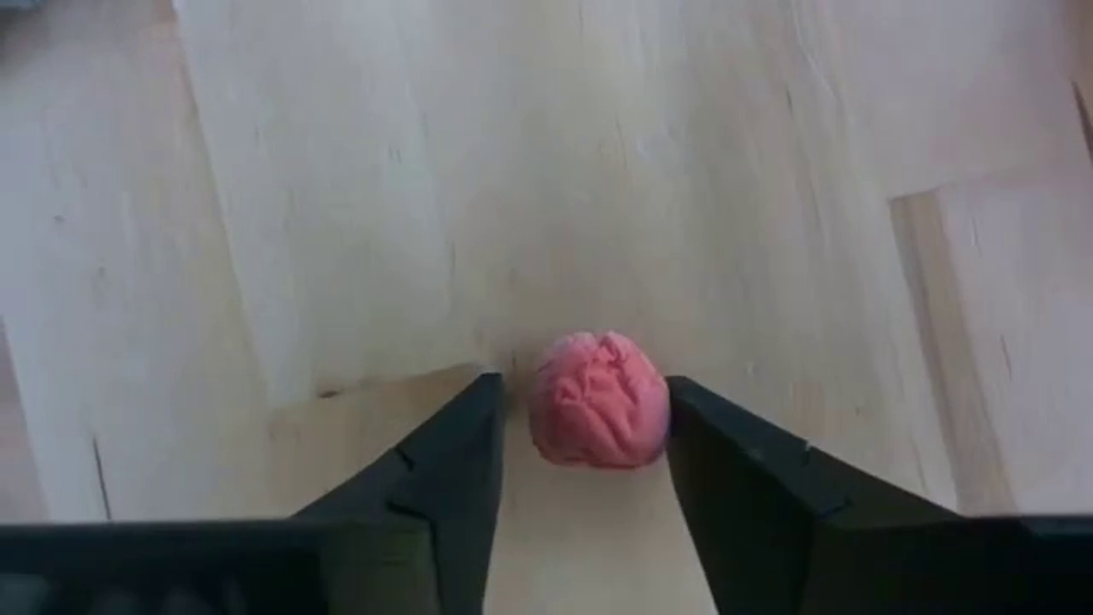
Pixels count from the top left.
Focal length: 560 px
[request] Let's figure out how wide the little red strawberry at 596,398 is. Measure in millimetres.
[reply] 23 mm.
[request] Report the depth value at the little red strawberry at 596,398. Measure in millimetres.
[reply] 86 mm.
